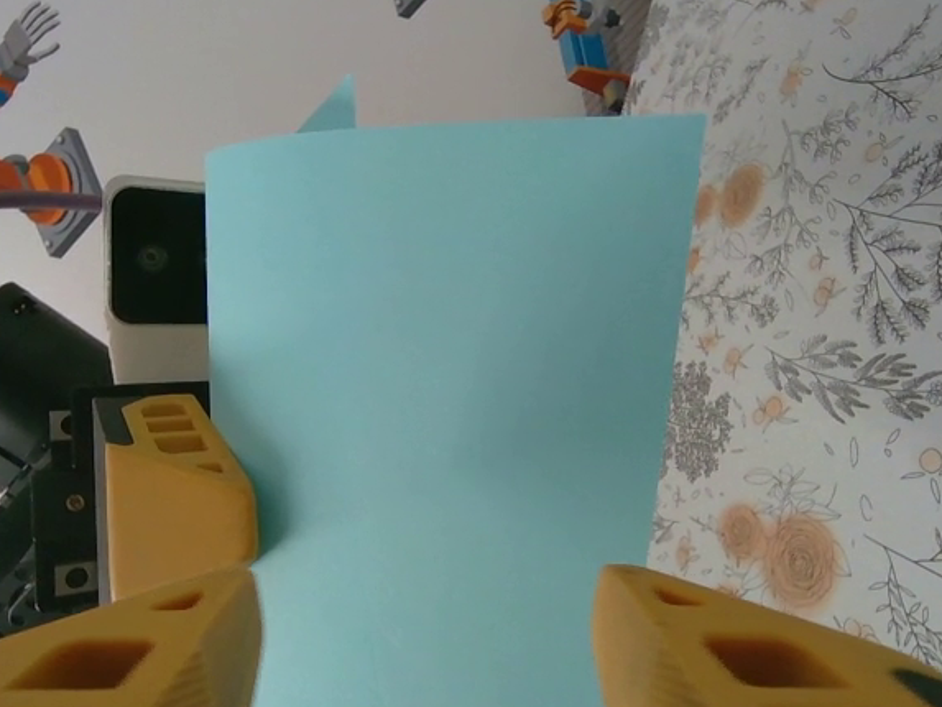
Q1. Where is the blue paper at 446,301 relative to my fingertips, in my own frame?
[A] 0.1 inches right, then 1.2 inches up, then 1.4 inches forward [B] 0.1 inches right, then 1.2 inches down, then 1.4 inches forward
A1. A

